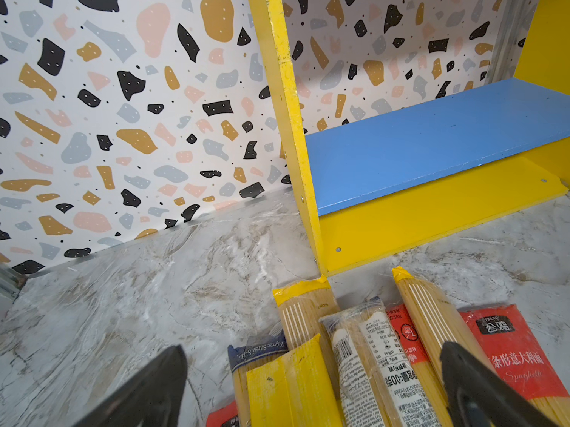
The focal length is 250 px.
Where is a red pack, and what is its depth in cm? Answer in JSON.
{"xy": [499, 328], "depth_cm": 30.9}
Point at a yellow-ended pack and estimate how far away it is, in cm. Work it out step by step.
Pixel: (293, 401)
Endpoints: (249, 404), (330, 382)
Size in the image = √((330 - 249)² + (404 - 382)²) = 84 px
Real size ≈ 8.3 cm
Depth = focal length · real size / size in the image = 250 · 8.3 / 84 = 24.7 cm
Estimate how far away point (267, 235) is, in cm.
51.8
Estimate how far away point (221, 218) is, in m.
0.576
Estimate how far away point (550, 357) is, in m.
0.309
